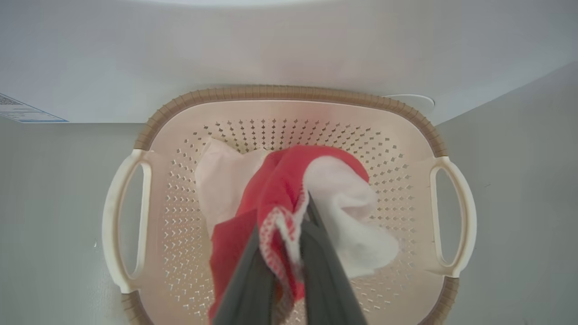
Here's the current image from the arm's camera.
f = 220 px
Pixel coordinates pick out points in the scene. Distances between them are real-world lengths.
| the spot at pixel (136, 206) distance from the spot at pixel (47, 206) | 147 millimeters |
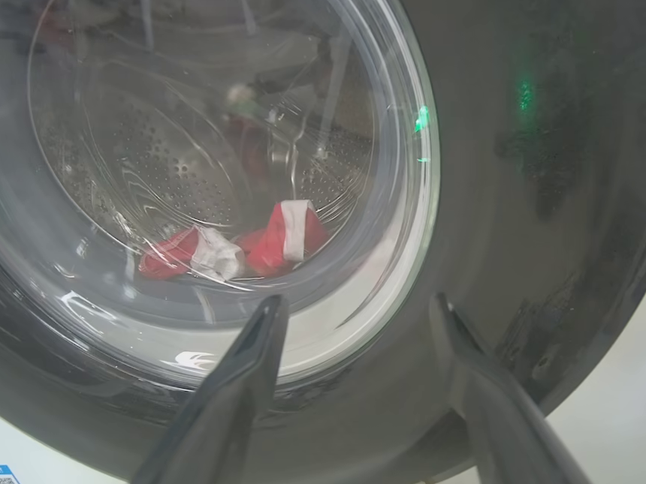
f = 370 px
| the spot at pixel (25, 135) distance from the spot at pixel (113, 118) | 68 millimeters |
